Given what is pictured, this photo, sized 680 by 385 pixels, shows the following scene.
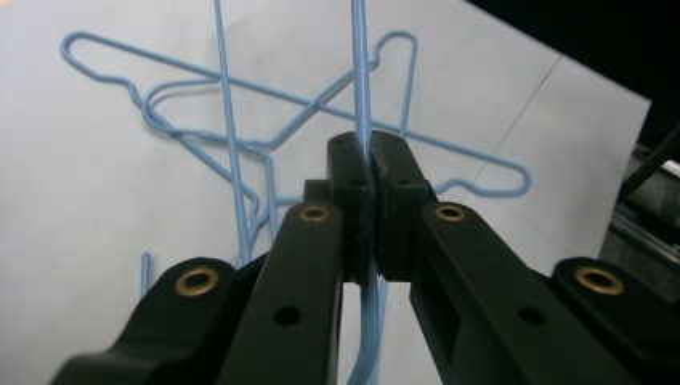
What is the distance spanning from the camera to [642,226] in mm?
1054

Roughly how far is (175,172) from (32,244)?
0.284 feet

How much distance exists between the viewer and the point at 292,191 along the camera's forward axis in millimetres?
247

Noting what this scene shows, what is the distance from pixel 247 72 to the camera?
29.9 cm

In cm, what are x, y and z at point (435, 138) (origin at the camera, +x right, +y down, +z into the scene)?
(8.1, -4.6, 29.7)

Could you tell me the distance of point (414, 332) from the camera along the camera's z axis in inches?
8.35

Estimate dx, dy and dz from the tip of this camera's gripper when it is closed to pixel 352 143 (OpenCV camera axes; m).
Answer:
(-0.001, -0.011, 0.005)

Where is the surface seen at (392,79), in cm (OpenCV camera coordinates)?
(4.9, -10.7, 32.9)

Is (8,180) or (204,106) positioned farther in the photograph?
(204,106)

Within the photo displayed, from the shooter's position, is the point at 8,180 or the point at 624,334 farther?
the point at 8,180

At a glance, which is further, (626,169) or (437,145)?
(626,169)

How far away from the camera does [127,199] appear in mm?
222

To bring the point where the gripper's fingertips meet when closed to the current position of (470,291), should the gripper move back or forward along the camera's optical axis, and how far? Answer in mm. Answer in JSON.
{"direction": "back", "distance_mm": 49}

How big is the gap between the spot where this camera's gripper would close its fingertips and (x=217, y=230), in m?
0.145

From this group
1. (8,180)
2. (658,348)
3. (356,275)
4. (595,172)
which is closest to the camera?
(658,348)

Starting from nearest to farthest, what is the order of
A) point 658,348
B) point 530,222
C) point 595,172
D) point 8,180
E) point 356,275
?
point 658,348 < point 356,275 < point 8,180 < point 530,222 < point 595,172

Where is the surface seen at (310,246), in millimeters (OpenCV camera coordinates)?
(-6, 11, 69)

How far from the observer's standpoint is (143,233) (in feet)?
0.697

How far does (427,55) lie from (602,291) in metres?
0.340

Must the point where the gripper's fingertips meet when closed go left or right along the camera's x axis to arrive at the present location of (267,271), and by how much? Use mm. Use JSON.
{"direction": "left", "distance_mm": 18}

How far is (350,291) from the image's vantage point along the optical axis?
0.218 metres

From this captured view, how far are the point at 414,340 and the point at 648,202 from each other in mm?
1325

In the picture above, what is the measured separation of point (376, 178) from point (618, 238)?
1236mm

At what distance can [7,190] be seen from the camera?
0.210 m

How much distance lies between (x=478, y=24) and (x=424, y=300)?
41.6 centimetres

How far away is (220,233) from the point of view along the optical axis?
22.2 centimetres

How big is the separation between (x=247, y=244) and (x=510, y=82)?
1.015ft
